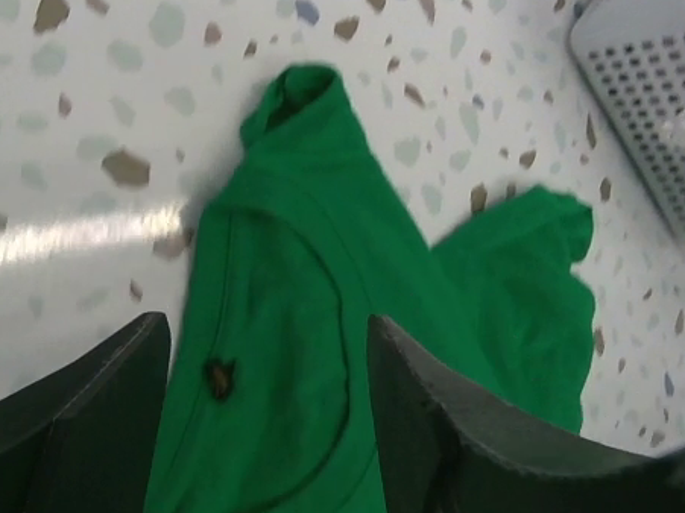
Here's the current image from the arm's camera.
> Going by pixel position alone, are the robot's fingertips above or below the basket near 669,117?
The robot's fingertips appear below the basket near 669,117 in the camera image.
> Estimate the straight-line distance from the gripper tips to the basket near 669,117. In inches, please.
Approximately 14.4 inches.
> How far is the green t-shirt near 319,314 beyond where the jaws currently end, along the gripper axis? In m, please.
0.075 metres or so.
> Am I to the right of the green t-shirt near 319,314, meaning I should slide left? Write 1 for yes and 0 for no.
0
